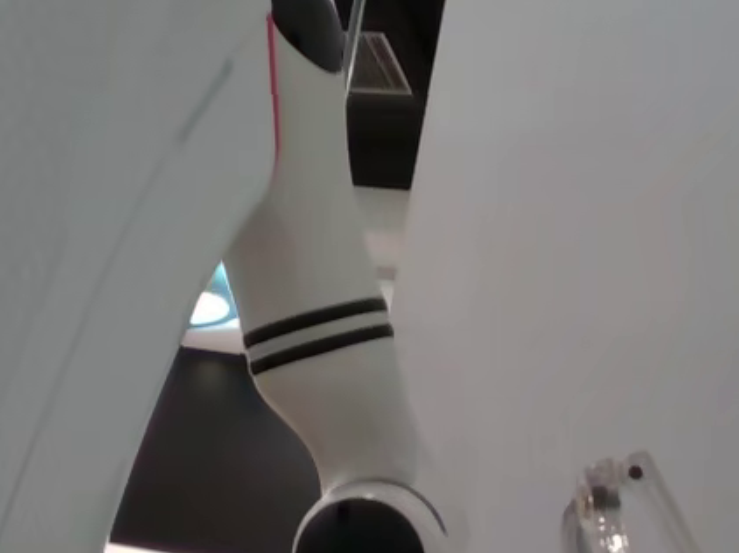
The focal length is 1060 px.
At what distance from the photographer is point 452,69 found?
3.024ft

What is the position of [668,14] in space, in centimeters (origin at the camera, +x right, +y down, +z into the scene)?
(24.6, -21.6, 87.0)

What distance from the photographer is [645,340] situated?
81.7cm

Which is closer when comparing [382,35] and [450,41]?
[450,41]

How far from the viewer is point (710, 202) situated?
2.697 feet

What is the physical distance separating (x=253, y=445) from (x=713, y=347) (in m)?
3.825

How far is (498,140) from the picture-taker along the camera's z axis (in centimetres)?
89.2

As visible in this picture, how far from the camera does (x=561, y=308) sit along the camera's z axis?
843 mm

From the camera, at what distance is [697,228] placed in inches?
32.31

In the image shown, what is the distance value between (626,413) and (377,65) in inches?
113.40

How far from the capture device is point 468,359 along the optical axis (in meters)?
0.860

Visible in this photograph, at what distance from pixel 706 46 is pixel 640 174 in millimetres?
118

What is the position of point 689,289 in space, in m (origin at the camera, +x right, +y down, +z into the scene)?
(0.248, 0.010, 0.813)

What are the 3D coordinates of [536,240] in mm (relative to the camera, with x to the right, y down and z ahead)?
(137, -29, 861)

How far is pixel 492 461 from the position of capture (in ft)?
2.742

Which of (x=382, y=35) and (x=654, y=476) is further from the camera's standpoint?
(x=382, y=35)

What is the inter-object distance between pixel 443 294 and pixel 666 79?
25.2 cm

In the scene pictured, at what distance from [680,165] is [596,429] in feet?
0.724

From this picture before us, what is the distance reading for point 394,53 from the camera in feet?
11.470

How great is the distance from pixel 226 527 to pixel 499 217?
3799mm
